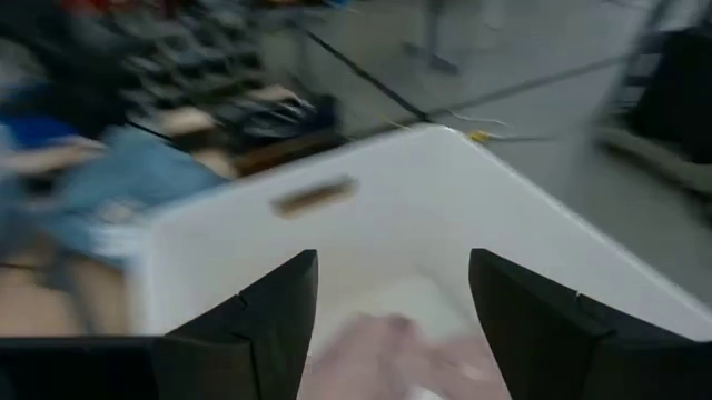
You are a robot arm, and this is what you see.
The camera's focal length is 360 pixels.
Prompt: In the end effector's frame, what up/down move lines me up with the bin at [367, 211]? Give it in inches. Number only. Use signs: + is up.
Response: -3.6

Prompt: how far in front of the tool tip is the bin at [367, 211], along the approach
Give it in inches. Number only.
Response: 10.4

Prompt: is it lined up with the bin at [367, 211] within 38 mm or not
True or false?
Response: False.

